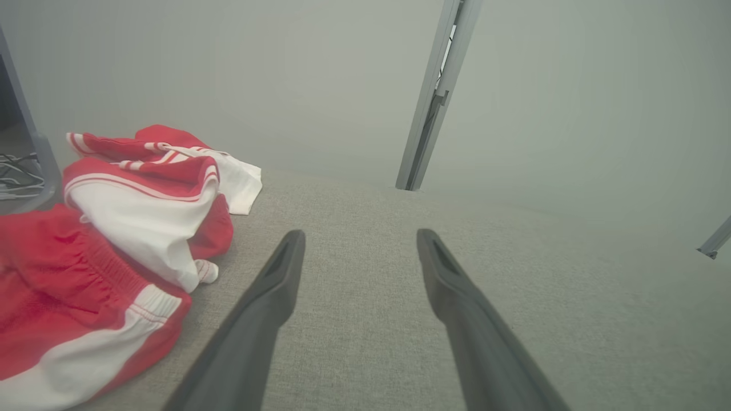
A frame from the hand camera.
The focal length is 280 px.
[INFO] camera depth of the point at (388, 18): 56.0cm.
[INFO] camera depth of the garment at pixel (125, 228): 17.3cm.
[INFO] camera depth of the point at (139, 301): 15.8cm.
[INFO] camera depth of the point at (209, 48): 58.9cm.
